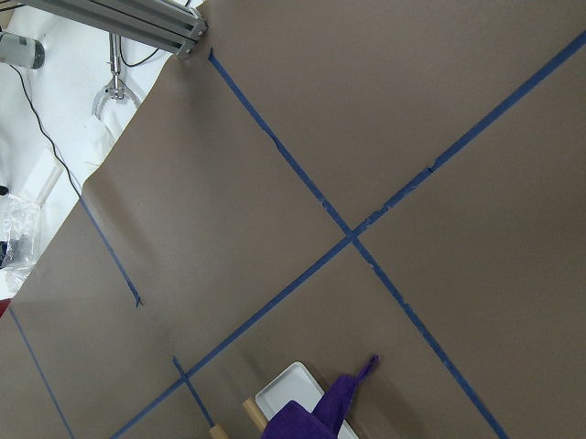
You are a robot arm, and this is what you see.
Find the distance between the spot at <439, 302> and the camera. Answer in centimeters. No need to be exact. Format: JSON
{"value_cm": 49}
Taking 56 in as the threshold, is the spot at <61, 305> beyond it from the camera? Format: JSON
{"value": false}
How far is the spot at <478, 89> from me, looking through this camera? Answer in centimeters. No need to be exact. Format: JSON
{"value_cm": 45}
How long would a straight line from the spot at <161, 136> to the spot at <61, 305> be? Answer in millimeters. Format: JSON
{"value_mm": 462}
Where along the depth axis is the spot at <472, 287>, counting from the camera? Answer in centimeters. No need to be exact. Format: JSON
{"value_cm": 47}
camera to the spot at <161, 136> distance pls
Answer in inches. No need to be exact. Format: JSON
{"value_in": 27}
